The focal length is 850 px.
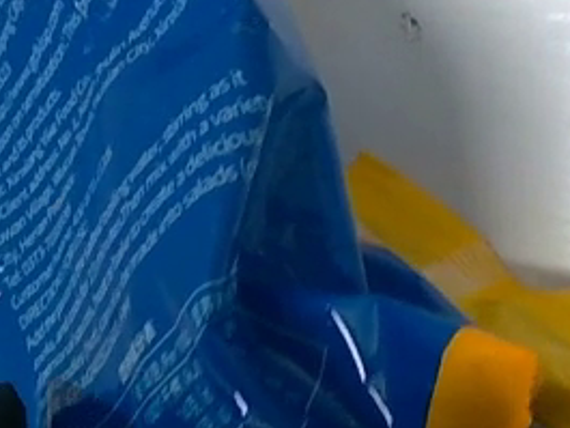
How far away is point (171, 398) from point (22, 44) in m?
0.08

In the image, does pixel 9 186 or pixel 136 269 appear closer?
pixel 136 269

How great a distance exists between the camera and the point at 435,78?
0.19 metres

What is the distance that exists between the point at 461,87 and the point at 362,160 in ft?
0.09

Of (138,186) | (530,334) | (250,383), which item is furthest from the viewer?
(530,334)

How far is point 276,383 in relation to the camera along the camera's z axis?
111mm

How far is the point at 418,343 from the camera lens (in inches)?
4.17

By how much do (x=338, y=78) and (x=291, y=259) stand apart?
91 millimetres

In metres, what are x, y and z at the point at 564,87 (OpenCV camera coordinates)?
(0.055, -0.025, 0.170)

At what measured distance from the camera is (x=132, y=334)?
0.417 feet

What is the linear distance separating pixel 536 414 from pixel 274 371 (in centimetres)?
5.2

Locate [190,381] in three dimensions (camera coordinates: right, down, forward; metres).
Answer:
(-0.013, 0.023, 0.114)

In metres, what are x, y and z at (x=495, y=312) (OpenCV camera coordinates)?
(0.040, 0.019, 0.159)

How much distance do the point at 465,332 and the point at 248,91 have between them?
4.6 centimetres

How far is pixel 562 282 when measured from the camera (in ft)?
0.55

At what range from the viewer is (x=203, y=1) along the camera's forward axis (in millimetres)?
131

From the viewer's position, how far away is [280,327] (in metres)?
0.12

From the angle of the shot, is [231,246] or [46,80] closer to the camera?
[231,246]

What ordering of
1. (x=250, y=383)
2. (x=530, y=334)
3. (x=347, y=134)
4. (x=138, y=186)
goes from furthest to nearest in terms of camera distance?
1. (x=347, y=134)
2. (x=530, y=334)
3. (x=138, y=186)
4. (x=250, y=383)

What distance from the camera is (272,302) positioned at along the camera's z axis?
0.12 meters

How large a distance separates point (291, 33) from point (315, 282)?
0.04m

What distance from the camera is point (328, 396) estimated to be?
0.367ft

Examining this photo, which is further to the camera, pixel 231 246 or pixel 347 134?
pixel 347 134
